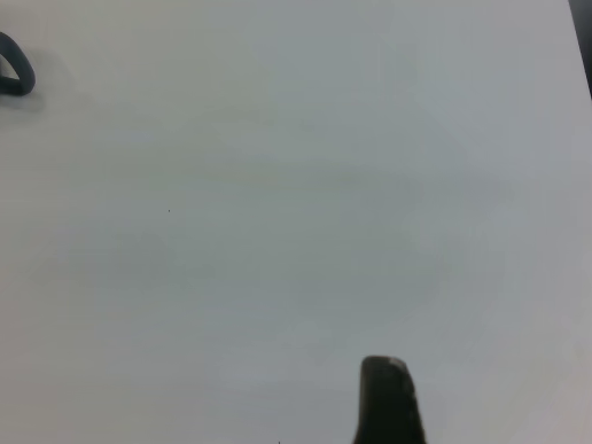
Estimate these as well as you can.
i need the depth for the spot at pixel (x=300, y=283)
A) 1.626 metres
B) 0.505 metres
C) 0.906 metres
B)
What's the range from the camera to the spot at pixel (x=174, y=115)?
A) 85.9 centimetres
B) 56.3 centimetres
B)
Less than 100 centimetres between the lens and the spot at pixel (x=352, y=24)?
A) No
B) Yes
B)
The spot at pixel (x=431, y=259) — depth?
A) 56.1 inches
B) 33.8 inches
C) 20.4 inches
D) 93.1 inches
C)
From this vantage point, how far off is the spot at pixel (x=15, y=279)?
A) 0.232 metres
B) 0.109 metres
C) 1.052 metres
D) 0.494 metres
D)
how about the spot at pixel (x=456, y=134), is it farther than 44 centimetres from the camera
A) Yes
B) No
A)
